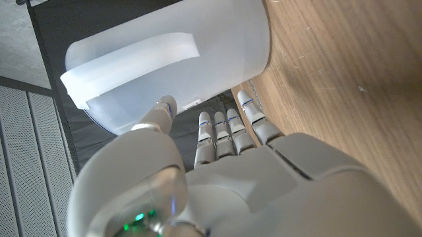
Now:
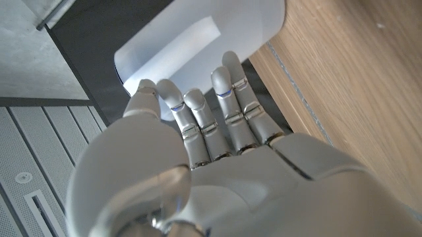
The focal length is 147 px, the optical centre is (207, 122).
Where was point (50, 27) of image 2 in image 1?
[33, 5]
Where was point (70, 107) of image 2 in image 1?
[30, 93]
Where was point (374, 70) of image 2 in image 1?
[351, 135]
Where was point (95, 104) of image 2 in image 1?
[57, 97]
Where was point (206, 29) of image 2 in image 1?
[182, 46]
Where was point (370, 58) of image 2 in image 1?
[348, 122]
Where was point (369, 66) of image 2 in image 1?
[346, 130]
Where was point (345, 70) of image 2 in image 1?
[320, 127]
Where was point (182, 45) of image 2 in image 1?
[148, 52]
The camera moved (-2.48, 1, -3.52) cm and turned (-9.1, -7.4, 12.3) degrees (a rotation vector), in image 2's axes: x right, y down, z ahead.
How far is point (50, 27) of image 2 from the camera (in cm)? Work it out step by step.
In image 1: (33, 5)
Lens distortion: small, but non-square pixels can throw off triangulation
Estimated depth ≈ 83.6 cm
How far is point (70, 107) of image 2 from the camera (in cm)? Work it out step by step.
In image 1: (30, 93)
Lens distortion: small
Corrected for the turn = (30, 93) rotated by (9.1, 7.4, -12.3) degrees = (63, 107)
Shift in x = 63 - 70 = -7 px, too small to triangulate
Estimated depth ≈ 146.2 cm
